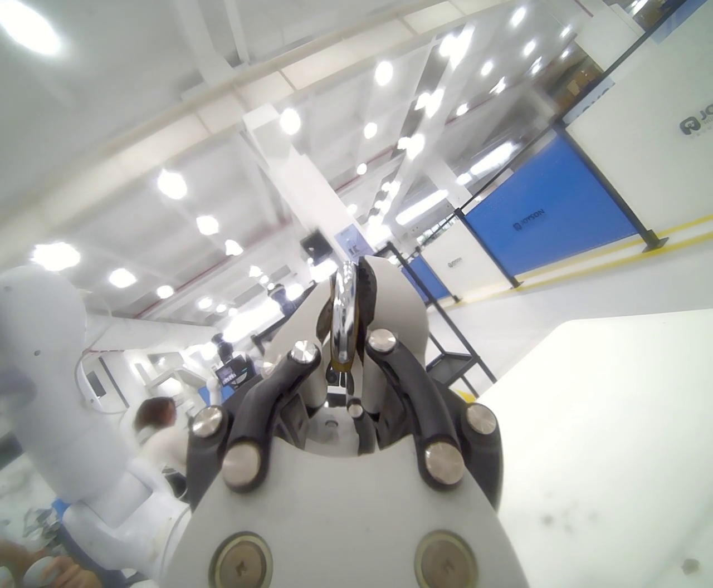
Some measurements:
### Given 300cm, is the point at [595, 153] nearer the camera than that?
Yes

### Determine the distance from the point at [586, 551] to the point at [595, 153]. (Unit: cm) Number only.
236.7

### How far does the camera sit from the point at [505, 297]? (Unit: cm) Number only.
313.0

